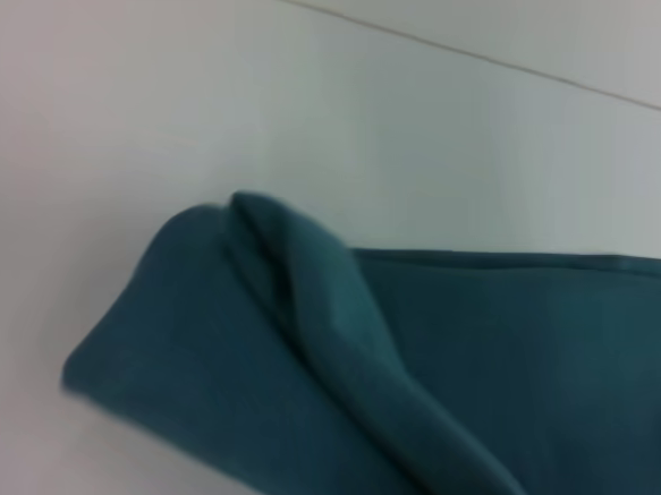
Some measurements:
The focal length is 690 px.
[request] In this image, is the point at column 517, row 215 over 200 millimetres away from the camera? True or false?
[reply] True
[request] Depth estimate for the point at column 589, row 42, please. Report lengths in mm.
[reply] 491 millimetres
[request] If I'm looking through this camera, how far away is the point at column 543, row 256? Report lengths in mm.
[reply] 402 millimetres
